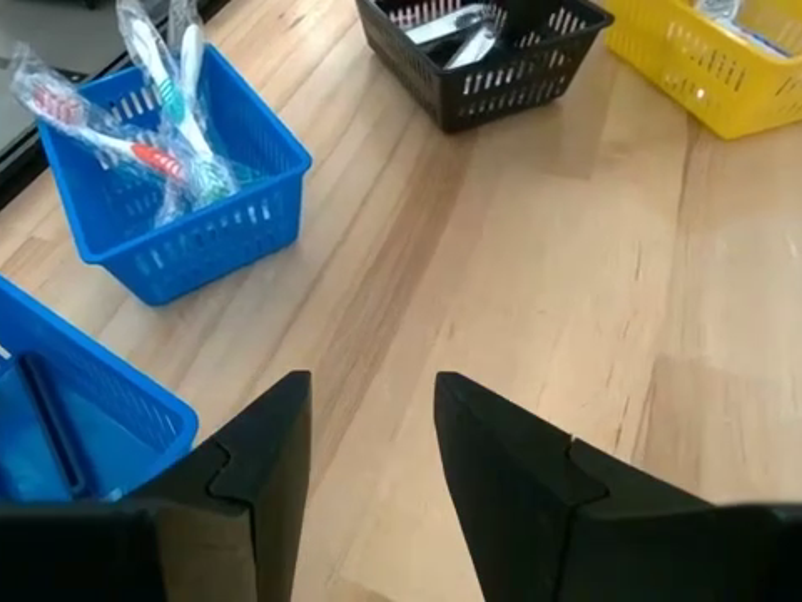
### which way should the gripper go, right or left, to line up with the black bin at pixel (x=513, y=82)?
right

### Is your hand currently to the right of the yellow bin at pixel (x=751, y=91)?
no

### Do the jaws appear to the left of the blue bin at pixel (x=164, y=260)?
no

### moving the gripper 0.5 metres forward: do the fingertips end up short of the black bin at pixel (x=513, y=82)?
no

